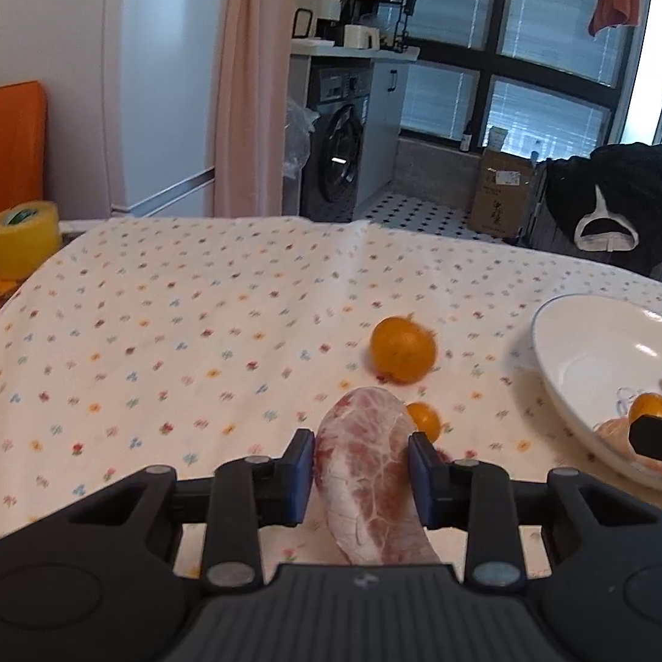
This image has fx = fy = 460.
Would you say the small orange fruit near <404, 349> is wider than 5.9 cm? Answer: nope
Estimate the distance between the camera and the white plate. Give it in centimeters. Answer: 33.5 cm
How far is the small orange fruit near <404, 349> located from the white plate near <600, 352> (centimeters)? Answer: 17.6 cm
